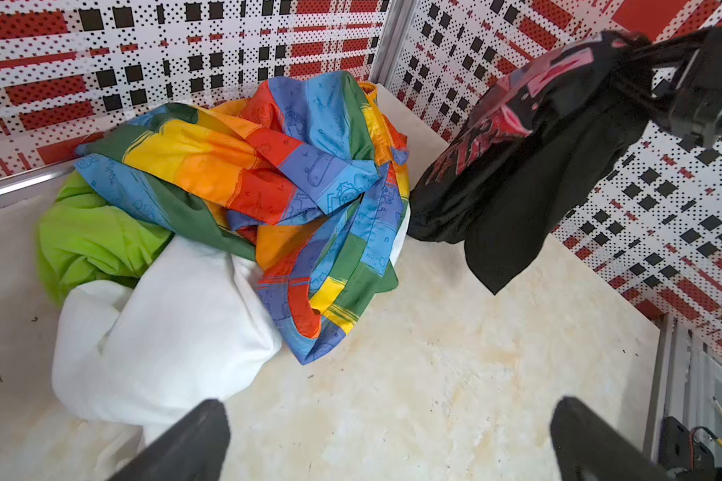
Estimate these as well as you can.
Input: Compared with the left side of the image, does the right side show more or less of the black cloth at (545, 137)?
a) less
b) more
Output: b
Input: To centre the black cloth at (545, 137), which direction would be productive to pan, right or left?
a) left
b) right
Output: b
